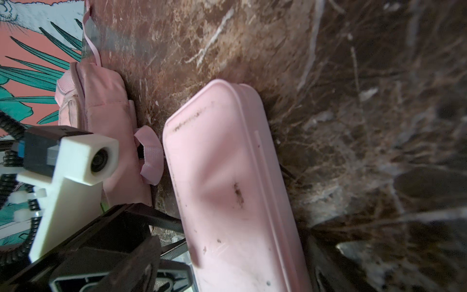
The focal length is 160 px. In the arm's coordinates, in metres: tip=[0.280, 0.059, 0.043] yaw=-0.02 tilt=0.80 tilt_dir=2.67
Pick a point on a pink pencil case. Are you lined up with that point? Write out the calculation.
Pink pencil case: at (232, 199)
Where the gripper would land, going straight down: (232, 243)
Error right in the picture: about 0.000 m
Error up in the picture: about 0.026 m
Picture right, in the arm's axes = (cos(yaw), sin(yaw)) = (cos(-0.02), sin(-0.02)) = (1.000, -0.020)
Picture up, in the arm's axes = (-sin(yaw), cos(yaw)) = (0.020, 1.000)
Move = error right * picture right + error up * picture up = 0.000 * (1.000, -0.020) + 0.026 * (0.020, 1.000) = (0.001, 0.026) m
Goal = tip + move = (0.280, 0.059) + (0.001, 0.026) = (0.281, 0.085) m
Length of the move = sqrt(0.001^2 + 0.026^2) = 0.026 m
Lined up (within 0.02 m)? 0.026 >= 0.02, so no
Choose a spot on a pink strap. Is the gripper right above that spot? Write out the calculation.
Pink strap: at (153, 166)
Where the gripper would land, going straight down: (232, 243)
Error right in the picture: about -0.135 m
Error up in the picture: about 0.019 m
Picture right, in the arm's axes = (cos(yaw), sin(yaw)) = (cos(-0.02), sin(-0.02)) = (1.000, -0.020)
Picture up, in the arm's axes = (-sin(yaw), cos(yaw)) = (0.020, 1.000)
Move = error right * picture right + error up * picture up = -0.135 * (1.000, -0.020) + 0.019 * (0.020, 1.000) = (-0.135, 0.022) m
Goal = tip + move = (0.280, 0.059) + (-0.135, 0.022) = (0.145, 0.081) m
Length of the move = sqrt((-0.135)^2 + 0.022^2) = 0.137 m
Lined up (within 0.02 m)? 0.137 >= 0.02, so no
